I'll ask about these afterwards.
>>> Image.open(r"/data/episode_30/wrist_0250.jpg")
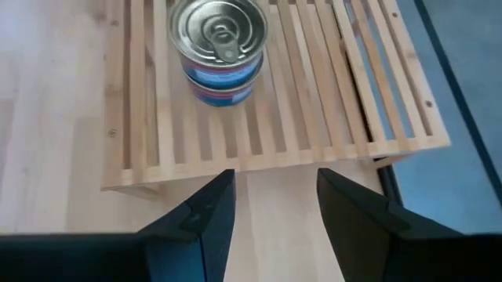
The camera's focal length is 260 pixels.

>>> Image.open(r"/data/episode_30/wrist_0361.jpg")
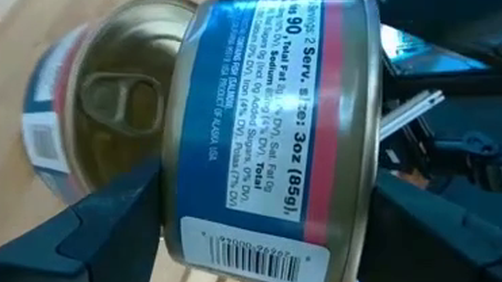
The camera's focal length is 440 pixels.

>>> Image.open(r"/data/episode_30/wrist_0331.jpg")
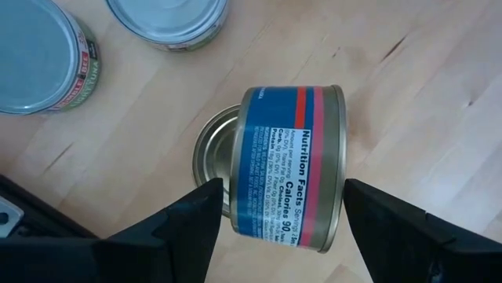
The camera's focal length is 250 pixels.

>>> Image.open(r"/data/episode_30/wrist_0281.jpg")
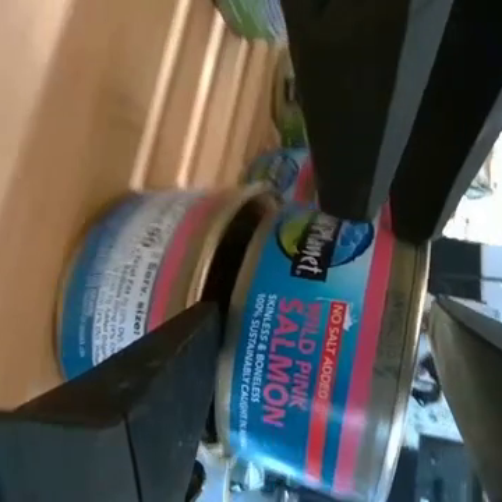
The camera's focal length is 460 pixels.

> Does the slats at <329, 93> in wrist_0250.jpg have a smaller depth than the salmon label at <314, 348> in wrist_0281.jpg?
No.
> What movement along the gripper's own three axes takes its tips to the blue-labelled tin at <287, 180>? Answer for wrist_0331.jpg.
0.3 centimetres to the right / 0.9 centimetres up / 1.0 centimetres back.
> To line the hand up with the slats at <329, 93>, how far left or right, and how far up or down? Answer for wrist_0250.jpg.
8.8 centimetres to the right / 0.0 centimetres up.
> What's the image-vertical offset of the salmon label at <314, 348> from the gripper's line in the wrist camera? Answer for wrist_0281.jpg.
0.7 centimetres down.
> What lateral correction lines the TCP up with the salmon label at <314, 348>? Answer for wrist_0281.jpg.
0.2 centimetres to the left.
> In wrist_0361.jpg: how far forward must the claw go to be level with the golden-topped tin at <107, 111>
3.3 centimetres.
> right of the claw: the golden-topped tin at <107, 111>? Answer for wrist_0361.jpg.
No.
